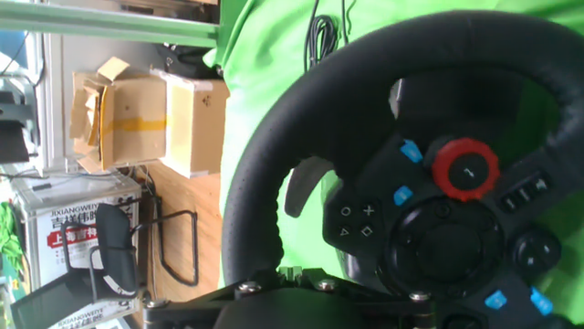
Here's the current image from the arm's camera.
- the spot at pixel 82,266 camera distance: 3.0 m
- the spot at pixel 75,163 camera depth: 1.8 m
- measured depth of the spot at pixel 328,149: 0.2 m
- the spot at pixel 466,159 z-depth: 0.2 m
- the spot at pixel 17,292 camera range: 3.0 m
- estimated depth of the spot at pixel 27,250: 2.7 m
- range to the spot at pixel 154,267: 3.4 m
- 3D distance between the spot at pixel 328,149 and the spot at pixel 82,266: 3.3 m
